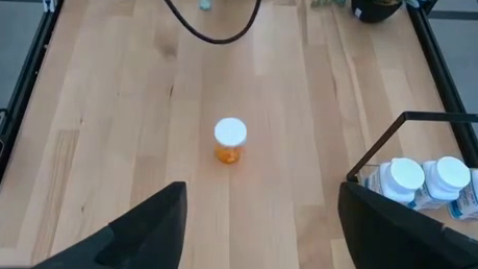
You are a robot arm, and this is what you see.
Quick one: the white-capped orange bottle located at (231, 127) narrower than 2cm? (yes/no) No.
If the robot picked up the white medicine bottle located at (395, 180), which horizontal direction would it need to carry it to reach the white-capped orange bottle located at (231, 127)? left
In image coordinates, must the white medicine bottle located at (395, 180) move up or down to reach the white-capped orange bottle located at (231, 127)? up
